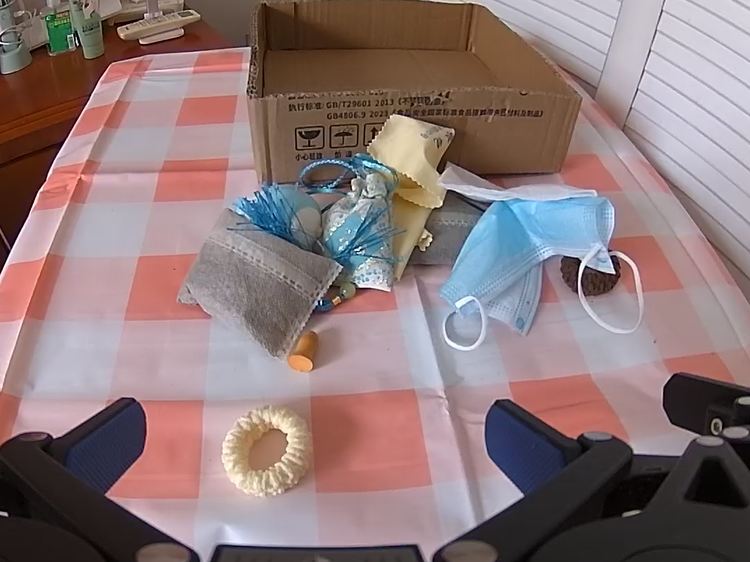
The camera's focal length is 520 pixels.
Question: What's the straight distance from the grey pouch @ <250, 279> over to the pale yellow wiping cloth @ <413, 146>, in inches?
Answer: Close to 5.5 inches.

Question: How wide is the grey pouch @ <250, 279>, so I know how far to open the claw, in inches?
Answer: Around 3.1 inches across.

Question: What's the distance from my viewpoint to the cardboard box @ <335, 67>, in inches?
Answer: I'd estimate 20.2 inches.

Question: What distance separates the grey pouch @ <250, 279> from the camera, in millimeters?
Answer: Roughly 298 millimeters.

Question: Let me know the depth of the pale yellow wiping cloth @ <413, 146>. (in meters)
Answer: Around 0.335 meters.

